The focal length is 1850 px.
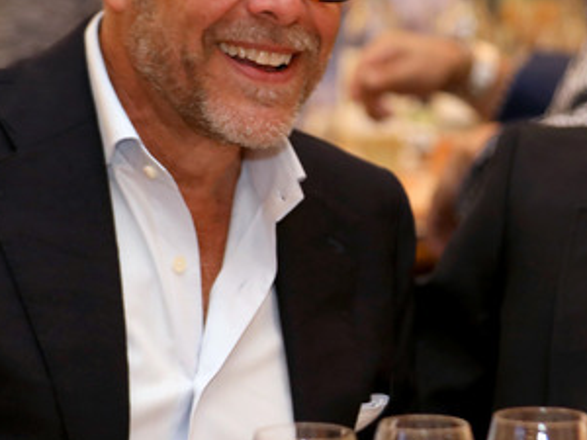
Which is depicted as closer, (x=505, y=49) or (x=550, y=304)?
(x=550, y=304)

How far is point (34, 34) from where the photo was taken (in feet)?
11.5

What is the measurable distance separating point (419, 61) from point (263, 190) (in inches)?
62.0

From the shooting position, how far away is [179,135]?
221 centimetres

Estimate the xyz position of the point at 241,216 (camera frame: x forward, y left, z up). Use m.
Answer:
(2.26, 0.06, 0.00)

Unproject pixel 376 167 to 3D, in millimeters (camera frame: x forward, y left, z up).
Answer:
(2433, -109, 70)

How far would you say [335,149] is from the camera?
95.3 inches

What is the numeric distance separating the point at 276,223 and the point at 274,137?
0.15 metres

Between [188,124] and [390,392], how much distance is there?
44 cm

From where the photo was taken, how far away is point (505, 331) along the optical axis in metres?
2.41

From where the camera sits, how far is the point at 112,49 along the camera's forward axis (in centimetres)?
226

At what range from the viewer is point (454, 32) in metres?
4.42

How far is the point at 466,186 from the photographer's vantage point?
311 cm

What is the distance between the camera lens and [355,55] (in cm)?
460

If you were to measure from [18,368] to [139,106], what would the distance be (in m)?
0.39

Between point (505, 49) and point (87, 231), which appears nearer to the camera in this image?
point (87, 231)

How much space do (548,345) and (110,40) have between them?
2.21 feet

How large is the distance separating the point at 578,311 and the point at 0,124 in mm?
761

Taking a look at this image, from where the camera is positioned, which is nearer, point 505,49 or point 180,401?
point 180,401

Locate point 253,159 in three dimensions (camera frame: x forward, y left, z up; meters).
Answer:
(2.28, 0.05, 0.07)

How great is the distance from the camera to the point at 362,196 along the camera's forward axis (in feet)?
7.83
